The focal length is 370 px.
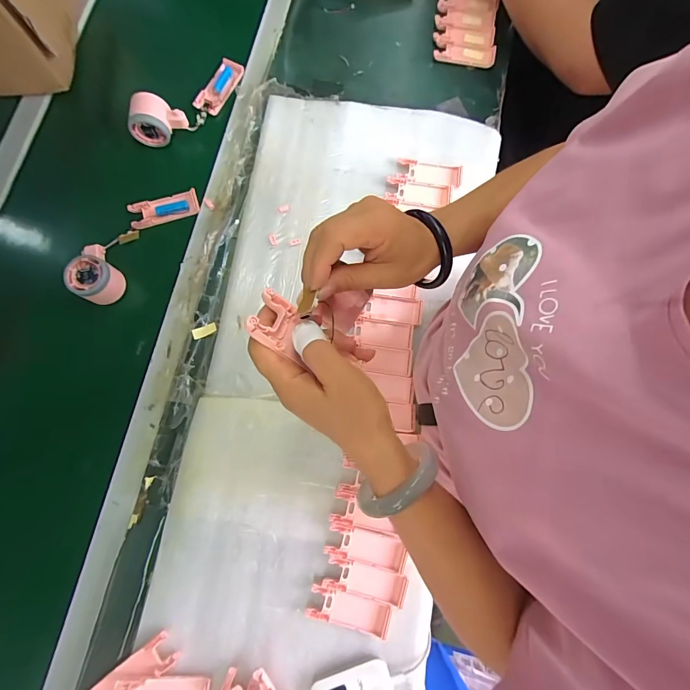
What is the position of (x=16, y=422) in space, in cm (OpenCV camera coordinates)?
(-52.4, 12.4, 58.2)

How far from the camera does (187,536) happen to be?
1.555ft

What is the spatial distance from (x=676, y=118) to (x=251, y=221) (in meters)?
0.498

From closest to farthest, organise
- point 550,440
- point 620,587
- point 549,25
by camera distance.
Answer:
point 620,587 → point 550,440 → point 549,25

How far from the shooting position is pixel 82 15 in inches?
24.89

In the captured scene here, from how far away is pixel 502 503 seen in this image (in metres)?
0.229

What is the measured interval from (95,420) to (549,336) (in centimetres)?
73.5

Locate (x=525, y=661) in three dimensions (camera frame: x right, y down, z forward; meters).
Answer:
(0.109, 0.191, 0.221)

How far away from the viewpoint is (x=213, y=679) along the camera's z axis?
0.442 metres

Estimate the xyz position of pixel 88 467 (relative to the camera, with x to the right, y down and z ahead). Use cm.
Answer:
(-45.0, 21.4, 63.9)

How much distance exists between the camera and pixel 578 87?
23.47 inches

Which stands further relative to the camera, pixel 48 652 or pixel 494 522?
pixel 48 652

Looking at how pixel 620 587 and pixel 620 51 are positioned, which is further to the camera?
pixel 620 51

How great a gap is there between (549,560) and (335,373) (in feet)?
0.514

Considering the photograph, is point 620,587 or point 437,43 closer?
point 620,587

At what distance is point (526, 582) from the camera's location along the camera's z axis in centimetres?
21.0

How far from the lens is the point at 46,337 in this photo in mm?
612

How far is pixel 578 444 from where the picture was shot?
18.7 centimetres

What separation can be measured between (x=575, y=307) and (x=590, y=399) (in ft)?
0.178

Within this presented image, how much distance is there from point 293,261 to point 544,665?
0.502m

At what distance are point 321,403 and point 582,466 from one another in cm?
14.9

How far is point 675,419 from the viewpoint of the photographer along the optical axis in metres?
0.155

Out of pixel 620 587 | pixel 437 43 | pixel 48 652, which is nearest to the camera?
pixel 620 587
